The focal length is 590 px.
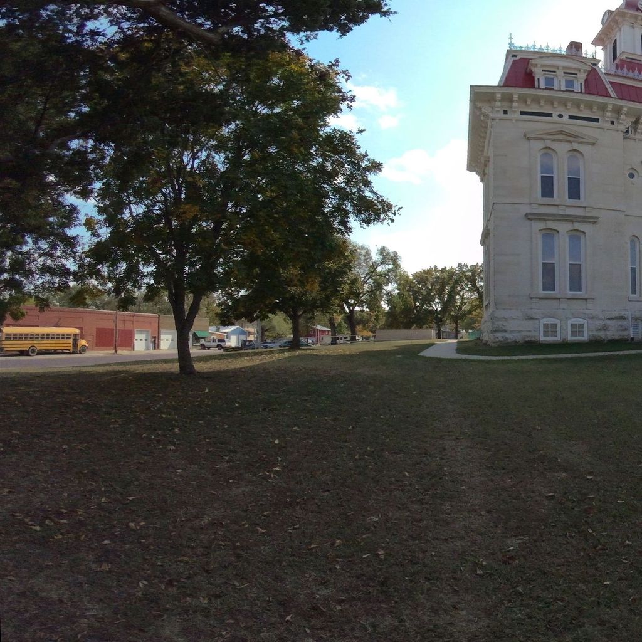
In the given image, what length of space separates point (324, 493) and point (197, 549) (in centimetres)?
161

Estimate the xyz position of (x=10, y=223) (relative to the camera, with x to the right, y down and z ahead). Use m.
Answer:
(-5.55, -1.74, 10.46)

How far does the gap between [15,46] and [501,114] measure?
19275mm

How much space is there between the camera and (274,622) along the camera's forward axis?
160 inches

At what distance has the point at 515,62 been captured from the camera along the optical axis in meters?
24.1

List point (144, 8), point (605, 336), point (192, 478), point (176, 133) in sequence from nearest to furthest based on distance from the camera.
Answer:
point (192, 478) → point (144, 8) → point (176, 133) → point (605, 336)

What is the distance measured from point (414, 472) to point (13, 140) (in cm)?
786

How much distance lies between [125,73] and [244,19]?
225 cm

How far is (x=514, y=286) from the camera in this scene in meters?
22.8

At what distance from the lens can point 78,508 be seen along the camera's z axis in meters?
5.39

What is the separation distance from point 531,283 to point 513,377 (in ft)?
37.1

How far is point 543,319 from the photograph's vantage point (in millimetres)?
22719

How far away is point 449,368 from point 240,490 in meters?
9.61

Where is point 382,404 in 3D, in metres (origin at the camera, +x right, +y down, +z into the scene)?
(1.02, 1.40, 9.79)

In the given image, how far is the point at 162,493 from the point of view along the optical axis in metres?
5.89

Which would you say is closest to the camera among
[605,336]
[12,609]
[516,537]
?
[12,609]

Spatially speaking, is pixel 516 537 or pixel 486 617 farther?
pixel 516 537

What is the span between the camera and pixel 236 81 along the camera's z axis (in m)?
9.78

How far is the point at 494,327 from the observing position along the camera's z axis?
890 inches

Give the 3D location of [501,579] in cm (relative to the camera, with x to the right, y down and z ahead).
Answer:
(143, 206, 466)

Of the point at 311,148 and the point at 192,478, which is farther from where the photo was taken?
the point at 311,148

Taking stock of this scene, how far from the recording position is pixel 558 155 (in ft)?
76.4
